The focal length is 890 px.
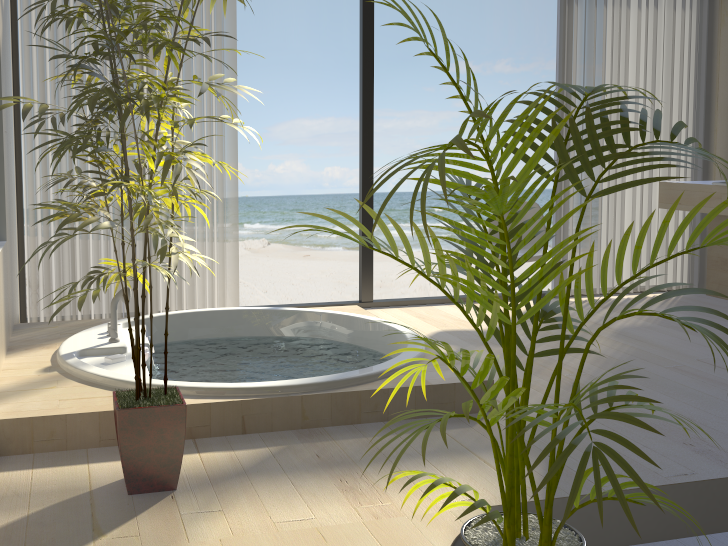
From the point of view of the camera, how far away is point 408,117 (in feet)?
52.1

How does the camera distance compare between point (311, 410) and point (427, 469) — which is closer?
point (427, 469)

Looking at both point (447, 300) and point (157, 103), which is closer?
point (157, 103)

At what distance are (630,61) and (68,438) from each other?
444cm

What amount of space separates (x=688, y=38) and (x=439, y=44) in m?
10.1

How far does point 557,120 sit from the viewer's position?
6.10 feet

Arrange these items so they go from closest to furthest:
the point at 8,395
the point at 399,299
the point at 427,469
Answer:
the point at 427,469 → the point at 8,395 → the point at 399,299

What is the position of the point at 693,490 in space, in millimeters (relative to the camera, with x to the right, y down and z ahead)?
(992, 654, 2784)

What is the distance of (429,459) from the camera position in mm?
2931

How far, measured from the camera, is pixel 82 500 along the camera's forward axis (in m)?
2.55

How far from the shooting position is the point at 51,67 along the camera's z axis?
4.70 meters

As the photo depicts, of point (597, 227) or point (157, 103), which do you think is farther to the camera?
point (597, 227)

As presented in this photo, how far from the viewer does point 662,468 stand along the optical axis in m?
2.89

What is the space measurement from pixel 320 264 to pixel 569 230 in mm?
10414

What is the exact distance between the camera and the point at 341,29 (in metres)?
15.5

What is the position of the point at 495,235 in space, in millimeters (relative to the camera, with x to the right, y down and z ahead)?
(805, -233, 5495)

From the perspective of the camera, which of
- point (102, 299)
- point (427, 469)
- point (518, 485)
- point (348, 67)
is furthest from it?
point (348, 67)

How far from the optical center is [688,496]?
9.13 ft

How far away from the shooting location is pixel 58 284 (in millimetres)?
4861

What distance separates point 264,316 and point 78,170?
6.72ft

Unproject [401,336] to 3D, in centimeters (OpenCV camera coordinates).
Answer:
(17, 29, 412)

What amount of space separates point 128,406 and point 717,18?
5029 millimetres

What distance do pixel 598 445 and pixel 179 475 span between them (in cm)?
151
